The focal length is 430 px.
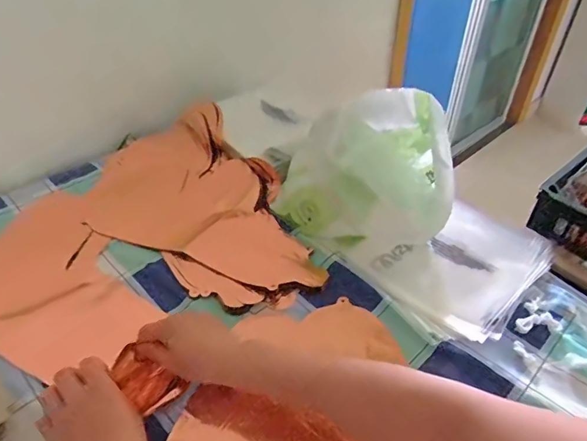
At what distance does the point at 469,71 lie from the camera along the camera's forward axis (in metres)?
2.24

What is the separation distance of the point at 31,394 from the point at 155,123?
0.95 metres

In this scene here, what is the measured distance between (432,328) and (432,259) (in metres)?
0.12

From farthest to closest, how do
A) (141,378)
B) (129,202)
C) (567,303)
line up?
(129,202) → (567,303) → (141,378)

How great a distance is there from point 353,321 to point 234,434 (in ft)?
0.61

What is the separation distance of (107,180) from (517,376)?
68.3 centimetres

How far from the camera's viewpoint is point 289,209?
24.14 inches

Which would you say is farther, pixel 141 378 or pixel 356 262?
pixel 356 262

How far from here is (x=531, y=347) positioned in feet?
1.62

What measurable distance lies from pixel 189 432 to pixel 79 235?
0.37 meters

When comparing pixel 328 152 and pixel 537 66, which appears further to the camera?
pixel 537 66

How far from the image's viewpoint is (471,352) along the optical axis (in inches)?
18.90

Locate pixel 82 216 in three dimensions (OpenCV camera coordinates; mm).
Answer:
(-330, -3, 699)

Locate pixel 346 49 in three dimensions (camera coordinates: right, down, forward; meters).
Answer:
(0.178, -0.561, 1.450)

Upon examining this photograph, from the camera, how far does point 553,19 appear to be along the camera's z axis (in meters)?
2.03

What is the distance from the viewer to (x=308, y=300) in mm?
550

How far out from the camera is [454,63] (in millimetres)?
2282

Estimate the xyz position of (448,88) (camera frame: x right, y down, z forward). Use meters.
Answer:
(0.871, -0.736, 2.410)

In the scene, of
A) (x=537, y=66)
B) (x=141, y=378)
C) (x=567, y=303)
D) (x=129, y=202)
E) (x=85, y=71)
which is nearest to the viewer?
(x=141, y=378)

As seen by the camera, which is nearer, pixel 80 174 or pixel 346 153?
pixel 346 153

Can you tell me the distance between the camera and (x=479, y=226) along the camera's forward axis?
0.63 meters

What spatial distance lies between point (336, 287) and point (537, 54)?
2234 mm

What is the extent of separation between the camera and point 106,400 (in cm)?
39.3
